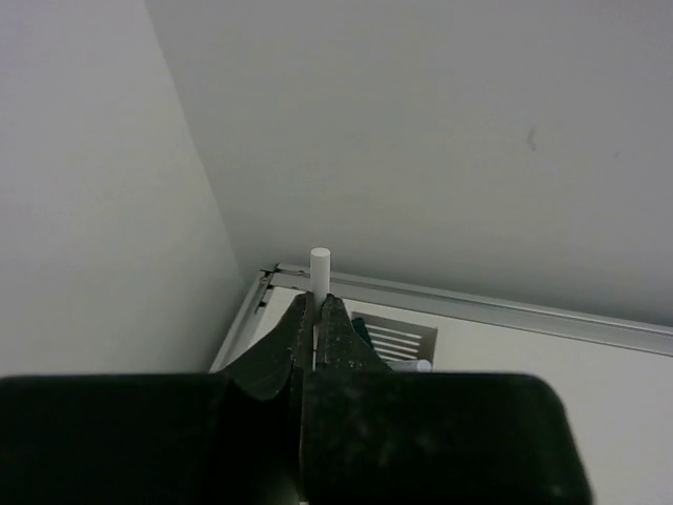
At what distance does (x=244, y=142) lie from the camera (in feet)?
1.600

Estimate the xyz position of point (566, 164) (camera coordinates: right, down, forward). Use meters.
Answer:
(0.224, -0.088, 0.405)

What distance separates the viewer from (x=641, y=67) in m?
0.333

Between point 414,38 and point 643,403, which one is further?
point 643,403

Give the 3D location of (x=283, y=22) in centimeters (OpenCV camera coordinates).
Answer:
(-5.3, -21.4, 38.0)

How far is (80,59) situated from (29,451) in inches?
15.83

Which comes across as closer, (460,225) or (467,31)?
(467,31)

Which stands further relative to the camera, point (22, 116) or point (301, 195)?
point (301, 195)

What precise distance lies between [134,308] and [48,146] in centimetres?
18.7

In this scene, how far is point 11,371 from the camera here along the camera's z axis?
31.6cm

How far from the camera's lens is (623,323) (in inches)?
19.52

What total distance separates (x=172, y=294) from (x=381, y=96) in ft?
1.106

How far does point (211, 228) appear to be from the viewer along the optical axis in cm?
57.4

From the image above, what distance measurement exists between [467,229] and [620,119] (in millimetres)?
185

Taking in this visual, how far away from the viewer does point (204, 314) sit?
1.916 ft

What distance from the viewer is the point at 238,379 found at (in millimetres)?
74

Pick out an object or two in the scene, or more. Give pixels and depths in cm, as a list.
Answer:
- upright white stick [320, 268]: 14.0 cm

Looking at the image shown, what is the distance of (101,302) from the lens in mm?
395
